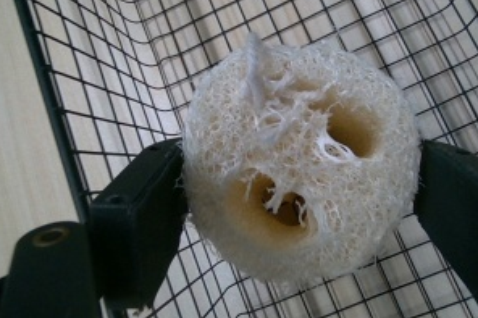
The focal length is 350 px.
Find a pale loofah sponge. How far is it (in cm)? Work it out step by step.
Location: (299, 138)
Edges: (284, 280), (315, 44)
Size in the image = √((315 − 284)² + (280 − 44)²) = 238 px
Real size ≈ 5.0 cm
Depth = focal length × real size ÷ size in the image = 350 × 5.0 ÷ 238 = 7.4 cm
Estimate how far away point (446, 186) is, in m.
0.079
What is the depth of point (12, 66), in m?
0.203
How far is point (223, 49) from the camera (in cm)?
18.0
